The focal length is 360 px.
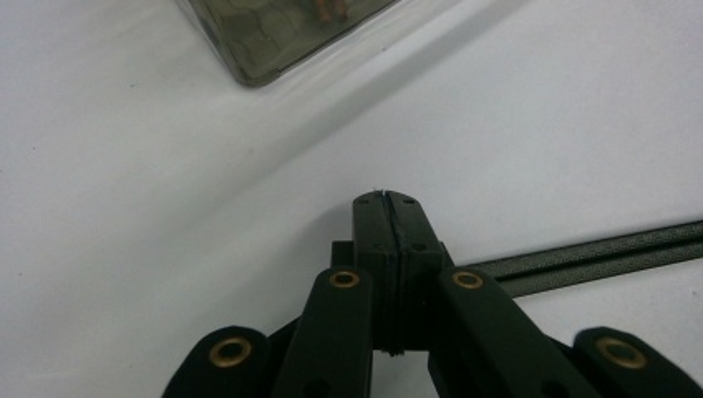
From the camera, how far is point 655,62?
129 mm

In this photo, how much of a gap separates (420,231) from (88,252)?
11.1 centimetres

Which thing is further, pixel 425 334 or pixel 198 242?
pixel 198 242

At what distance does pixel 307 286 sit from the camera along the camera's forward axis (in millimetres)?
112

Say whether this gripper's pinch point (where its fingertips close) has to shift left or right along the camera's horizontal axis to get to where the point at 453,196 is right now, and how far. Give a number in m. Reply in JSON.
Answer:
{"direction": "right", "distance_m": 0.024}

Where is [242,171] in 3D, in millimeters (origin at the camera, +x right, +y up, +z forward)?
(-38, 10, 125)

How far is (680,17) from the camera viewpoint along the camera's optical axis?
134mm

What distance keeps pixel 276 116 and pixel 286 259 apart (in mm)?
52

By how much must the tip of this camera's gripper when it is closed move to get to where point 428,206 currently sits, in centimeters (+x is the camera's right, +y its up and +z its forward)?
(1.6, 0.5, 0.4)

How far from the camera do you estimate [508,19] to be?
139mm

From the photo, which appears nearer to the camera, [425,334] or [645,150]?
[425,334]

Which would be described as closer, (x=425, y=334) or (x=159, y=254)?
(x=425, y=334)

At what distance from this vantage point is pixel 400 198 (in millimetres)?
97

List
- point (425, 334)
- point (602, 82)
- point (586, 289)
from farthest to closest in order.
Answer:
point (602, 82), point (586, 289), point (425, 334)

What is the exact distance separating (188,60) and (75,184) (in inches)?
2.43

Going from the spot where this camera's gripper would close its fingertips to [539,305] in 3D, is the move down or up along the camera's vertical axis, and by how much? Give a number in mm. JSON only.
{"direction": "down", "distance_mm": 24}

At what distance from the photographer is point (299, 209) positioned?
0.120m

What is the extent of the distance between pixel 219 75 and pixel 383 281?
10.7 centimetres

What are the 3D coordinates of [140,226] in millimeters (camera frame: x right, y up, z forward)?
(-72, -9, 121)

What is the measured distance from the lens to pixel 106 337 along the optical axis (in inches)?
4.36

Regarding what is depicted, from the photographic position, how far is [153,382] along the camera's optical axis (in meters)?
0.106

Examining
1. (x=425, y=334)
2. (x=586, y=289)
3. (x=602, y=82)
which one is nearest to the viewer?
(x=425, y=334)

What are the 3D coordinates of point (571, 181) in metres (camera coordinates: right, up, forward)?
(0.072, 0.006, 0.117)

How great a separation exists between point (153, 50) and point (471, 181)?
0.438 feet

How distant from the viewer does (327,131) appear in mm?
128

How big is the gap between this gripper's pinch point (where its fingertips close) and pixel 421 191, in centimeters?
1.8

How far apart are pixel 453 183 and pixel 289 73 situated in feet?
0.241
